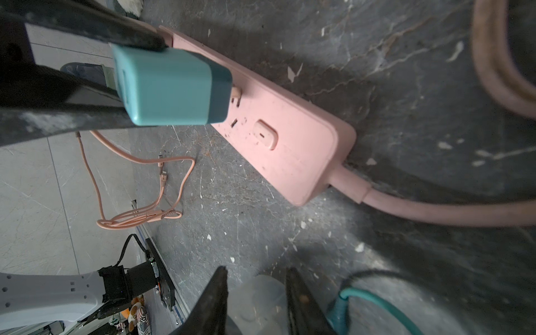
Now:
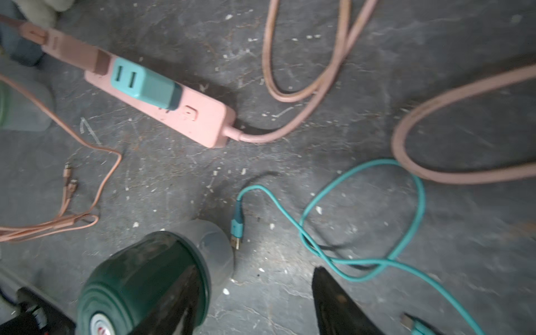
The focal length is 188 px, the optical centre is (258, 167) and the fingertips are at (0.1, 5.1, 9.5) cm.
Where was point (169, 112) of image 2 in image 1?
[235, 127]
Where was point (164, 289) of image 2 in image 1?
out of view
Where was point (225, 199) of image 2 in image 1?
[317, 272]
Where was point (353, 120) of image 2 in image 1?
out of view
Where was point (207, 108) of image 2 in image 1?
[295, 131]
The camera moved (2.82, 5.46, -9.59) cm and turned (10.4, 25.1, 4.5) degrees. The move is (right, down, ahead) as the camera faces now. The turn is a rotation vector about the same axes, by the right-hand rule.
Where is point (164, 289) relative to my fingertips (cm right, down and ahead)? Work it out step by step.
Match in image 1: out of view, so can't triangulate
Estimated depth ≈ 13.6 cm
Right of the camera ≈ -6.8 cm
Down from the camera ≈ 8.2 cm
Offset = (right, down, depth) - fingertips = (-6.8, 8.2, 13.6) - (0.1, 5.1, 9.5) = (-6.9, 3.1, 4.1) cm
Between the fingers? no
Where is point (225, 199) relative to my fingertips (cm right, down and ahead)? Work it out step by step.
Match in image 1: (317, 272)
Lens distortion: small
Corrected for the turn = (317, 272) rotated by (-10.4, -25.1, -4.5) degrees = (245, 313)
Parallax in y = 313 - 199 = 114 px
Pixels from centre = 313 - 167 = 146 px
Depth = (focal length × move down - pixels from centre × move ahead) / parallax = (188 × 5.46 - 146 × (-9.59)) / 114 = (1026.48 - (-1400.14)) / 114 = 2426.62 / 114 = 21.3 cm
Right of the camera ≈ -3.7 cm
Down from the camera ≈ 3.3 cm
Offset = (right, down, depth) - fingertips = (-3.7, 3.3, 21.3) - (0.1, 5.1, 9.5) = (-3.8, -1.8, 11.8) cm
Between the fingers? no
